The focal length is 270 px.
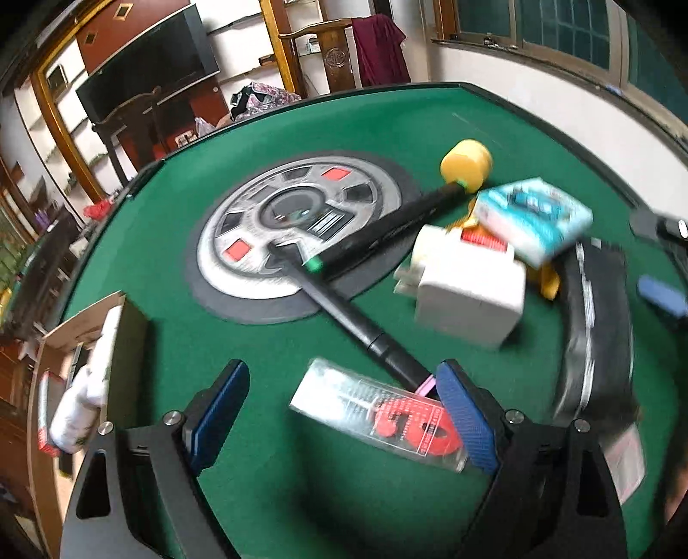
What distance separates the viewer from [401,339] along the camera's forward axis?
5.41 inches

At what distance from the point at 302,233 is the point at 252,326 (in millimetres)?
81

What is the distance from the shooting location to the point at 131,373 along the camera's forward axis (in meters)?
0.139

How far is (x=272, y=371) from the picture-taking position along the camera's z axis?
5.49 inches

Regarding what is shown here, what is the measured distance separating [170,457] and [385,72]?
1221 mm

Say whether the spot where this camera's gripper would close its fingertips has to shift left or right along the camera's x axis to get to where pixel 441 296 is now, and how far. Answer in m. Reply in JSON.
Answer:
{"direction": "right", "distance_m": 0.043}

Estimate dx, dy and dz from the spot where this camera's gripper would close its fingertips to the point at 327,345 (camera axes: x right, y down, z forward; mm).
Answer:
(-9, -4, 13)

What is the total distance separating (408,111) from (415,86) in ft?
0.653

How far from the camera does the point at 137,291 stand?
206 mm

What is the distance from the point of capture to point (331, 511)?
0.299 feet

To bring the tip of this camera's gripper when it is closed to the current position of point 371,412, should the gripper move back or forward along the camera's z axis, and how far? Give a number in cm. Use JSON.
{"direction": "back", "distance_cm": 2.2}

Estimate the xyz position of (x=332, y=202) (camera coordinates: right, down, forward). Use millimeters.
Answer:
(-9, -73, 215)

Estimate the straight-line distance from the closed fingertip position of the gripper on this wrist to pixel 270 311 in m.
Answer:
0.060

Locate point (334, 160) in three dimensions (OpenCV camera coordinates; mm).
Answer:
(-9, -141, 264)

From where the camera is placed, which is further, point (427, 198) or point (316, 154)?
point (316, 154)

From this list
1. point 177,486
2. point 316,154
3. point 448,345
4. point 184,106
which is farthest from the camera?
point 184,106

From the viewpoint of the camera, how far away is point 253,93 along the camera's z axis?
4.113 feet

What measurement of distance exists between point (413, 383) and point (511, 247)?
83 mm

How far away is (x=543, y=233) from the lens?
9.8 cm

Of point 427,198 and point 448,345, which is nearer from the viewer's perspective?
point 448,345

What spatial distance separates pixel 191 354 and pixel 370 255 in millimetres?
139

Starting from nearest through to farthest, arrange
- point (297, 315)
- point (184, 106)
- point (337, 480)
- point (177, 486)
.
1. point (177, 486)
2. point (337, 480)
3. point (297, 315)
4. point (184, 106)

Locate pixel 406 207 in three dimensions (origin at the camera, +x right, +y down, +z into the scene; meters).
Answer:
(0.045, -0.058, 0.177)

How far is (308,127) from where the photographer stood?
0.354 metres

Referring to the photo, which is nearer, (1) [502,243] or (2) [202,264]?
(1) [502,243]

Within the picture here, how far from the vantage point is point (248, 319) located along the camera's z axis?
0.533 feet

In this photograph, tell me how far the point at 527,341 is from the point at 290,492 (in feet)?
0.486
